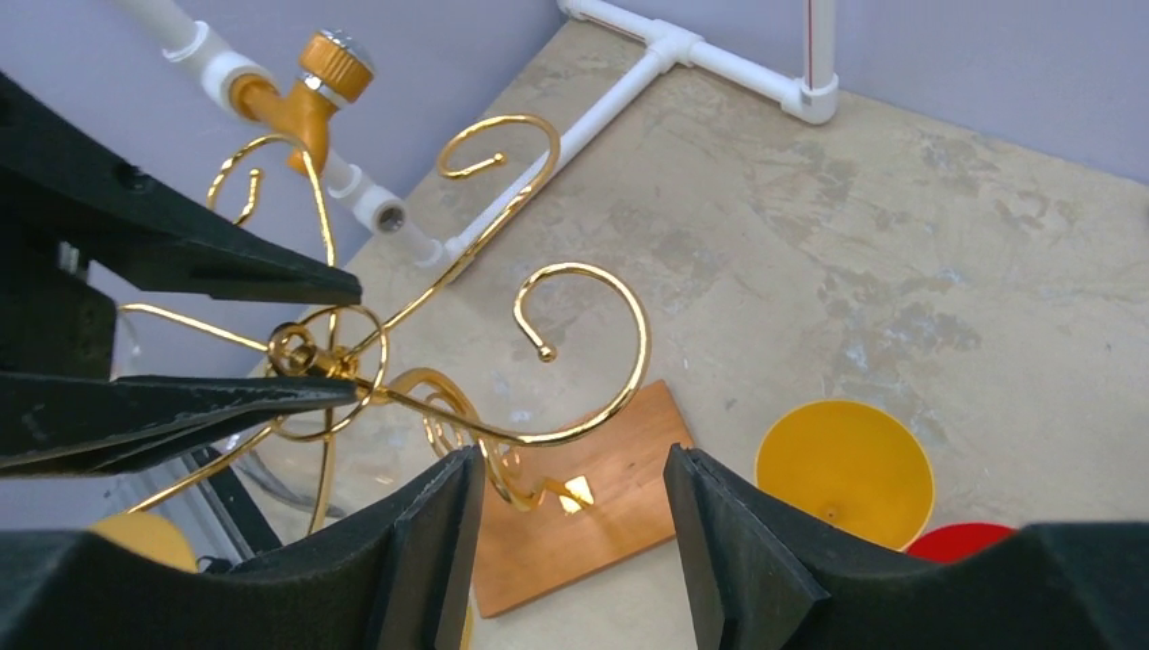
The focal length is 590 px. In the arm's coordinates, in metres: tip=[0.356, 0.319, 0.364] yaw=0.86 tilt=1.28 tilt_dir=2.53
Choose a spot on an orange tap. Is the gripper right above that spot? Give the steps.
Orange tap: pixel (336, 73)
Where the gripper would land: (728, 556)
Offset right in the image: about -0.163 m
Offset up in the image: about 0.240 m
Image right, in the arm's axes = (cos(yaw), sin(yaw)) = (cos(0.86), sin(0.86)) = (0.652, 0.758)
Image up, in the arm's axes = (-sin(yaw), cos(yaw)) = (-0.758, 0.652)
Move = offset right * image right + offset up * image up = -0.163 * (0.652, 0.758) + 0.240 * (-0.758, 0.652) = (-0.288, 0.033) m
New position = tip + move = (0.356, 0.319) + (-0.288, 0.033) = (0.068, 0.352) m
Length of the move = sqrt((-0.288)^2 + 0.033^2) = 0.290 m
Lined up (within 0.02 m)? 0.290 >= 0.02, so no
